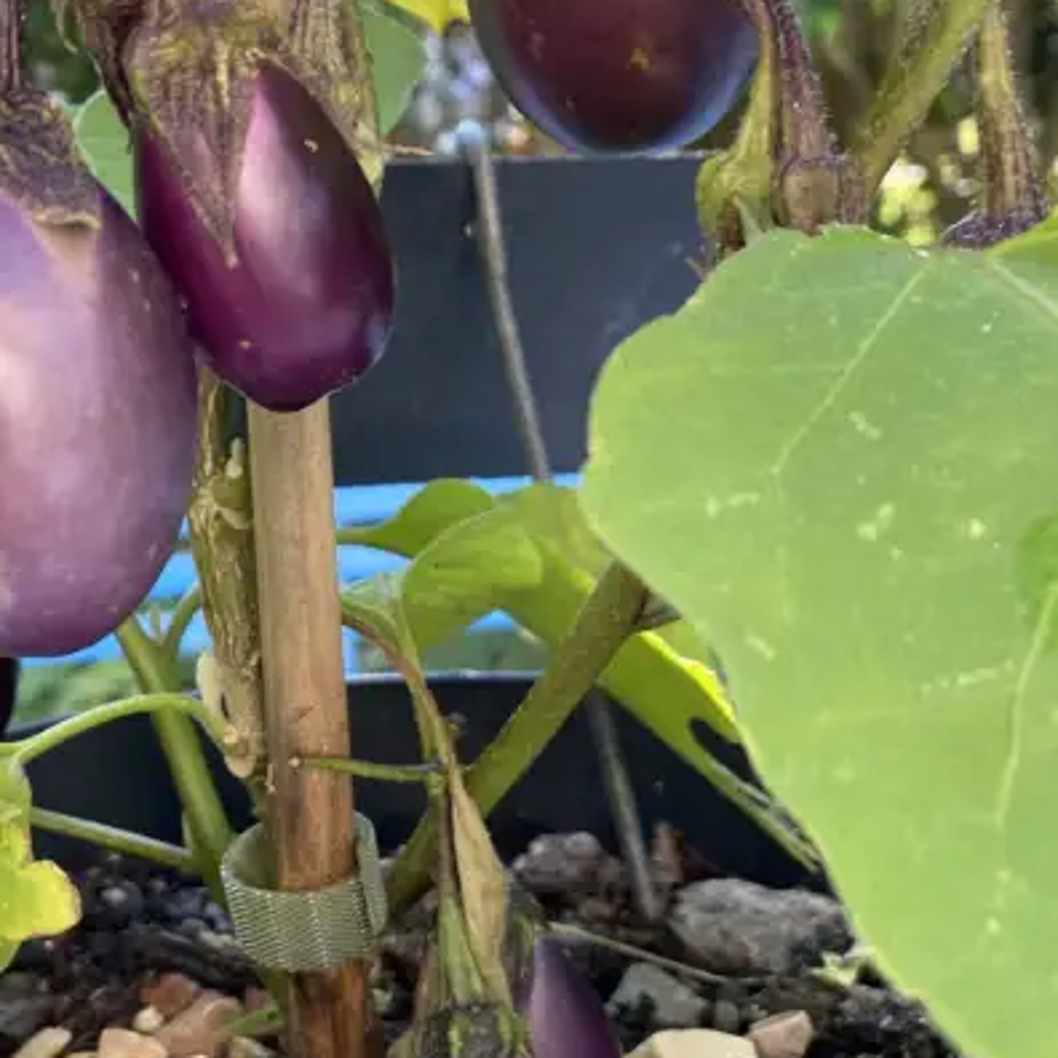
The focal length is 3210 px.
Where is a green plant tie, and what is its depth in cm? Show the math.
Pixel: (303, 909)
Endpoints: (225, 899), (388, 917)
Apparent size = √((388 − 225)² + (917 − 899)²) = 164 px
Real size ≈ 2.9 cm
Distance from the camera = focal length × real size / apparent size = 3210 × 2.9 / 164 = 56.8 cm
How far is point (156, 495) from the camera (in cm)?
42.2
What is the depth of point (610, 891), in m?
0.732
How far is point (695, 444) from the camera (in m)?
0.400
